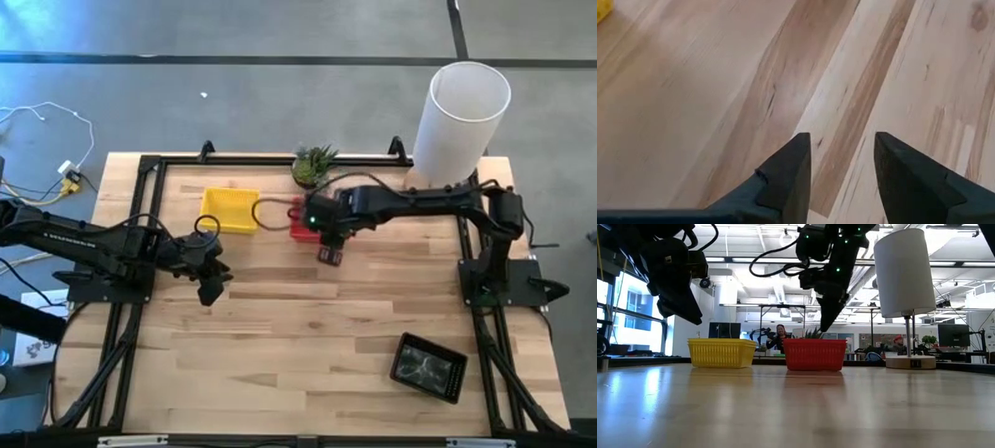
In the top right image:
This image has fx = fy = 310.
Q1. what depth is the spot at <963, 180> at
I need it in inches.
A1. Around 2.7 inches.

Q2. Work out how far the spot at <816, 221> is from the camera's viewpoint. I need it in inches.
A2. About 7.6 inches from the camera.

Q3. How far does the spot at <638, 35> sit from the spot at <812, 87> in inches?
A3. approx 4.6 inches

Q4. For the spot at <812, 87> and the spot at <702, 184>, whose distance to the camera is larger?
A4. Farther: the spot at <812, 87>

